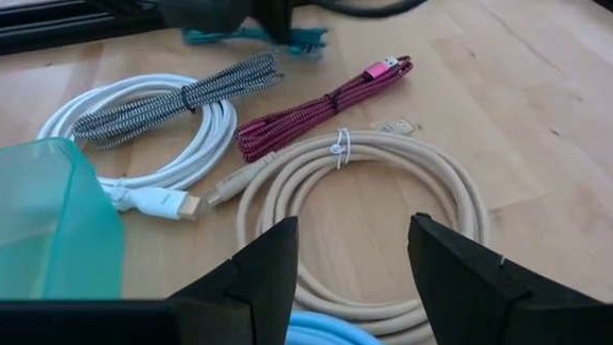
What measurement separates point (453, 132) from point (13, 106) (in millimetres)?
392

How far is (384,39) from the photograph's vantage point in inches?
13.65

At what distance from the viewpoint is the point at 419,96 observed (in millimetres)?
289

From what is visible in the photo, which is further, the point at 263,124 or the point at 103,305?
the point at 263,124

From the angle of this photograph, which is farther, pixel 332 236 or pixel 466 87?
pixel 466 87

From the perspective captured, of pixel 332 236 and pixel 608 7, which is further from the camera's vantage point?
pixel 608 7

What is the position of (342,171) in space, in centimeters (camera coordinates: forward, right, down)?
(24.5, 2.6, -0.1)

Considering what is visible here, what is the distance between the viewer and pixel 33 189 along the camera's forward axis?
231 millimetres

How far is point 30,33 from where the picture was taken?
0.37m

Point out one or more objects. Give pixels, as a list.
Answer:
- cream cable coil (386, 193)
- white cable coil (137, 151)

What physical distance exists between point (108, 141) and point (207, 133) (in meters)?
0.08

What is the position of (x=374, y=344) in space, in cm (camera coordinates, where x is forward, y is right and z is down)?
(15.3, 3.1, 7.7)

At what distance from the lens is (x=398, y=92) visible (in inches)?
11.56

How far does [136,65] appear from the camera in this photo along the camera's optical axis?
13.81 inches

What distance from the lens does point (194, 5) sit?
8.43 inches

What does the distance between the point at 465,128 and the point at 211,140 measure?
0.19 m

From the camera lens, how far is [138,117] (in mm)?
271

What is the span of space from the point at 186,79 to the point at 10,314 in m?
0.30
